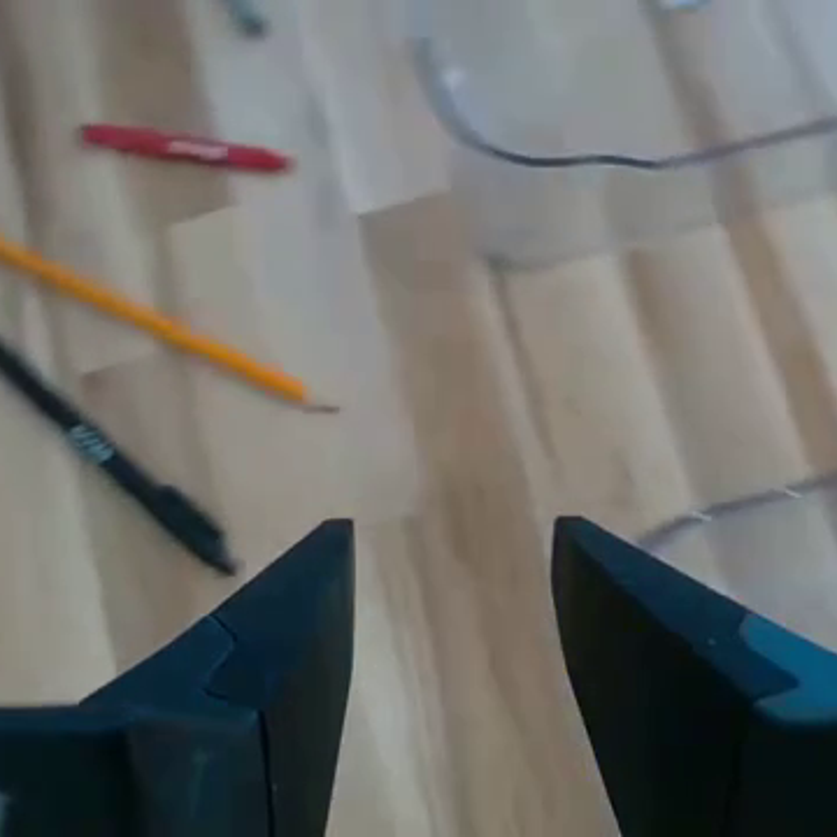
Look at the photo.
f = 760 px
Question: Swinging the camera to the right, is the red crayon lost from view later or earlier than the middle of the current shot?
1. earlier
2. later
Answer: 1

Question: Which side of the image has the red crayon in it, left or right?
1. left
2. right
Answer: 1

